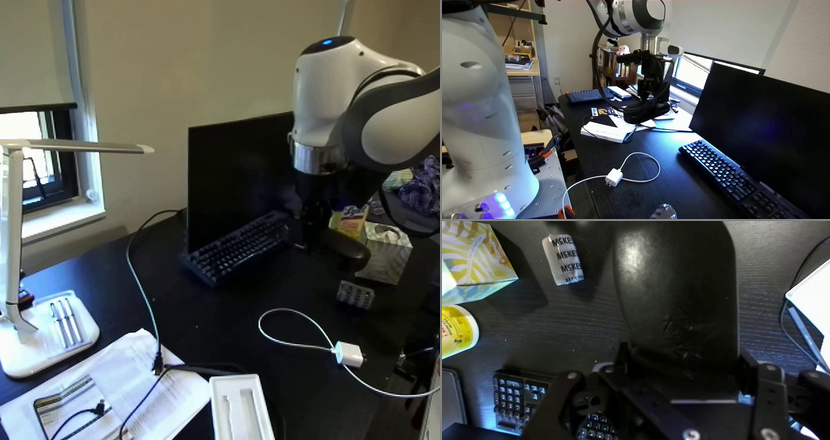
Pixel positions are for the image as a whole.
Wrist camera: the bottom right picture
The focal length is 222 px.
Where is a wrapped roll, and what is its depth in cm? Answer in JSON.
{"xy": [563, 258], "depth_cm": 36.5}
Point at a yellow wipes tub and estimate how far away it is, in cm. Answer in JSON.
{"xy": [457, 332], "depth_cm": 45.6}
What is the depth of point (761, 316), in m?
0.37
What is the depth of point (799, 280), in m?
0.34
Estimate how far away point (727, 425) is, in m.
0.08
